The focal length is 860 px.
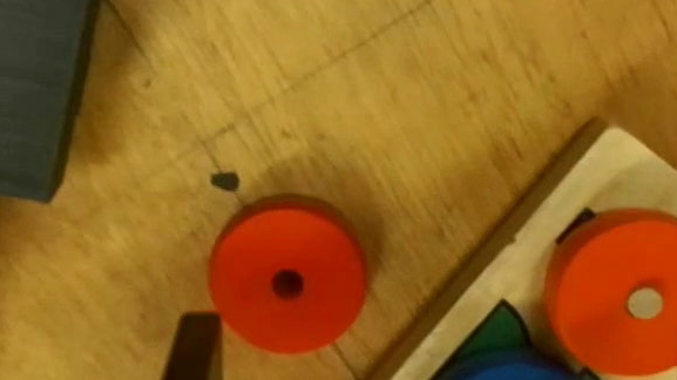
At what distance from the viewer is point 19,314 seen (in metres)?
0.20

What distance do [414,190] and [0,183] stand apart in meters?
0.09

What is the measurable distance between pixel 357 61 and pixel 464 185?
0.124 feet

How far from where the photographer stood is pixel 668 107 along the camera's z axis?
0.647ft

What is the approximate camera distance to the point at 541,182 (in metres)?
0.20

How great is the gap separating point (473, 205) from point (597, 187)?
0.092ft

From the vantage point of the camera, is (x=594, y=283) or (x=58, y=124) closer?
(x=58, y=124)

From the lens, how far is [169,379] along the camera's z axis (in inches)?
5.02

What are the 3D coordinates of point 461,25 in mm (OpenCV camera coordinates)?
(27, -36, 192)

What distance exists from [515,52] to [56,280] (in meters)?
0.12

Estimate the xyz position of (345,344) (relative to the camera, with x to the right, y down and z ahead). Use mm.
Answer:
(2, 38, 208)

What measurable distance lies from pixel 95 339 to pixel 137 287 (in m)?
0.02

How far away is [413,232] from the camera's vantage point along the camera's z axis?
20.2 cm

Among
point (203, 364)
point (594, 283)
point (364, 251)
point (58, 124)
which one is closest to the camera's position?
point (203, 364)

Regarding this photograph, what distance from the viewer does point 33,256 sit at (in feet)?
0.66

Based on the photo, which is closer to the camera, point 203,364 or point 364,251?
point 203,364

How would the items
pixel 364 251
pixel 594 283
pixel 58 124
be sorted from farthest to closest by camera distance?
1. pixel 364 251
2. pixel 594 283
3. pixel 58 124

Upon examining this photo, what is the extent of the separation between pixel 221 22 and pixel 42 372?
0.10 m

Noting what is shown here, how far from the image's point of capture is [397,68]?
194mm

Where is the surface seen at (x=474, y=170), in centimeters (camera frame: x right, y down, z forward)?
(3.1, -0.4, 19.9)

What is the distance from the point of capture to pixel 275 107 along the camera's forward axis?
195 mm

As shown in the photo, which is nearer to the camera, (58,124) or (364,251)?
(58,124)

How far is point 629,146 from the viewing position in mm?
187
